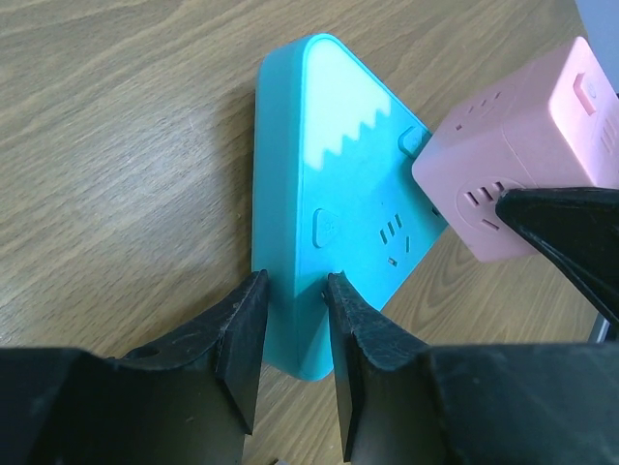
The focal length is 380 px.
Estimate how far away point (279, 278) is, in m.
0.144
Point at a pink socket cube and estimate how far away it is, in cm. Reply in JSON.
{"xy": [540, 130], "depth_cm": 12.0}
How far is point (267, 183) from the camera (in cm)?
14.6
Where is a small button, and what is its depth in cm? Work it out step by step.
Pixel: (325, 222)
Opposite edges: (325, 245), (326, 211)
Size in pixels = sqrt((326 - 325)^2 + (245 - 211)^2) = 34 px
Real size: about 1.3 cm
Distance = focal length * real size / size in pixels = 380 * 1.3 / 34 = 14.5 cm
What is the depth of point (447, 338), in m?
0.244
